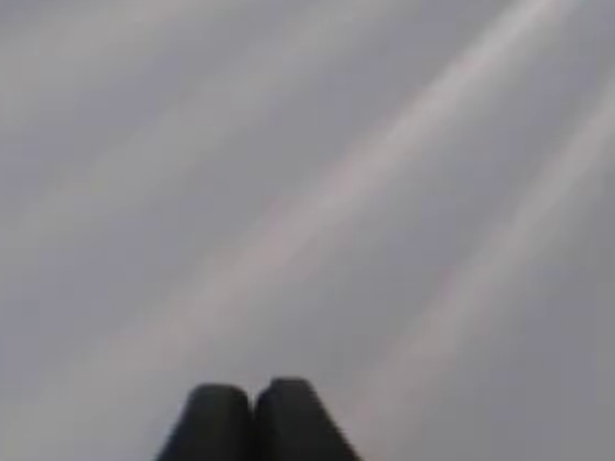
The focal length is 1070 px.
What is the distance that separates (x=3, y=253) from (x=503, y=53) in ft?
1.213

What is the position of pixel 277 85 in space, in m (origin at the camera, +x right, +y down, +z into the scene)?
(-0.021, -0.098, 0.723)

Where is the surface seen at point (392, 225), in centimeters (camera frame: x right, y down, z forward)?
(5.9, -0.4, 75.1)

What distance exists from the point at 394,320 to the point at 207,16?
24.7 cm

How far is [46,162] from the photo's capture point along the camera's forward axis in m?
0.700

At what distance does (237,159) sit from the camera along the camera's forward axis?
0.724 metres

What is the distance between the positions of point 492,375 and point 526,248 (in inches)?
3.66

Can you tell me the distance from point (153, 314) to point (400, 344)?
6.93 inches

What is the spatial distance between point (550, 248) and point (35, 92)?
1.231 ft

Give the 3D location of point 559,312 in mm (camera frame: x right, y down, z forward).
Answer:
(179, 58, 780)

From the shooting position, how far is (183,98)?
0.711m

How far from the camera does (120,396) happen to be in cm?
73.1

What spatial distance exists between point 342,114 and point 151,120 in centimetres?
13.1

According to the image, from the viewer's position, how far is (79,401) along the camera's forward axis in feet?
2.386

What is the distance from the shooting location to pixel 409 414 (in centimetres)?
76.6

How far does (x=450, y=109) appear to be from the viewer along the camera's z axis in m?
0.751

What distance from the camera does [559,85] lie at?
76.5cm

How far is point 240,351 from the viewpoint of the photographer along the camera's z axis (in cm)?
74.1
